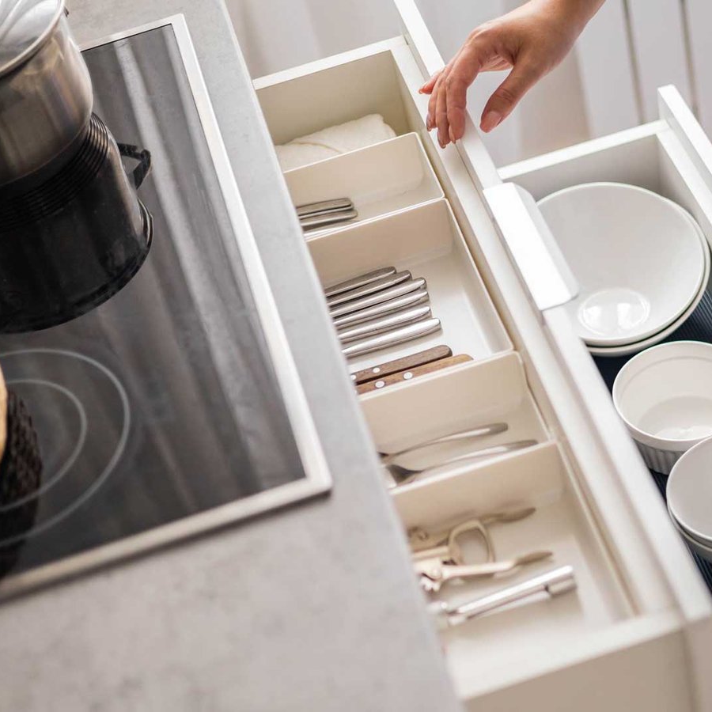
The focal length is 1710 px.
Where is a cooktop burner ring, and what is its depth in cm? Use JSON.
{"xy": [100, 475], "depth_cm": 117.1}
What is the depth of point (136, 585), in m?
1.11
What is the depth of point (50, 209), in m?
1.37
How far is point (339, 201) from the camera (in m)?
1.65
